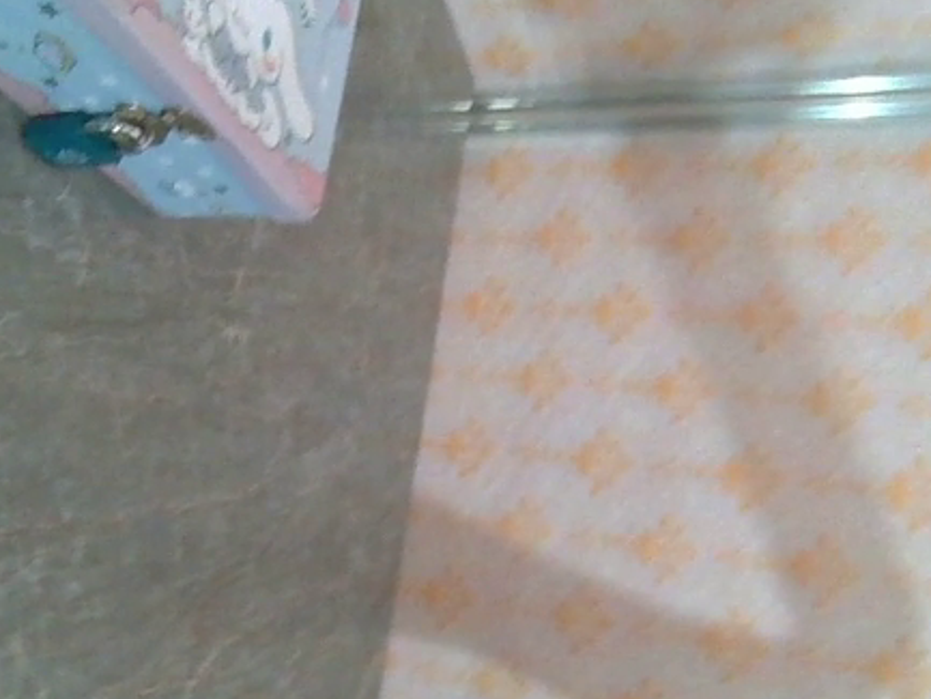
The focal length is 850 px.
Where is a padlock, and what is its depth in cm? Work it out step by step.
Position in the image: (72, 140)
Edges: (114, 107), (121, 160)
Span in pixels = sqrt((121 - 114)**2 + (160 - 107)**2) = 53 px
Physical span ~ 2.0 cm
Depth = focal length * physical span / span in pixels = 850 * 2.0 / 53 = 32.1 cm
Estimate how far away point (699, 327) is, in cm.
75.7
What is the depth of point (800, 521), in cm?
70.0
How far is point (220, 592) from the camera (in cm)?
47.2
